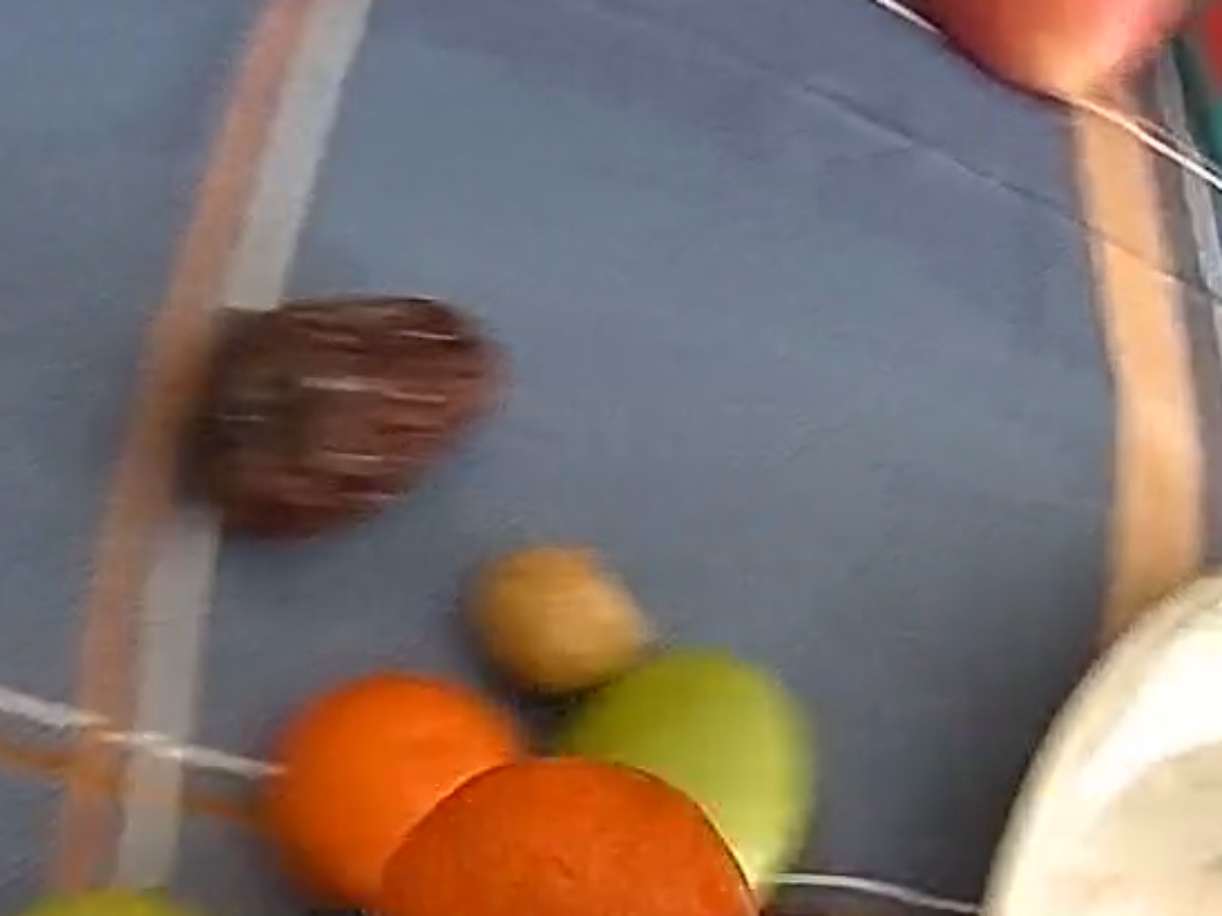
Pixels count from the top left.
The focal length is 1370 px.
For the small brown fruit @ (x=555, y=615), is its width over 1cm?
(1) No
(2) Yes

(2)

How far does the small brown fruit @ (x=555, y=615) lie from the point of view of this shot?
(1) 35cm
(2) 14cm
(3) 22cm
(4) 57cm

(3)

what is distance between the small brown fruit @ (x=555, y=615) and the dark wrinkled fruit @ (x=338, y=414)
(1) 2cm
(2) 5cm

(2)

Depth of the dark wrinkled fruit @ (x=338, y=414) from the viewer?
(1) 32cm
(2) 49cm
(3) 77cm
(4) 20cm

(4)

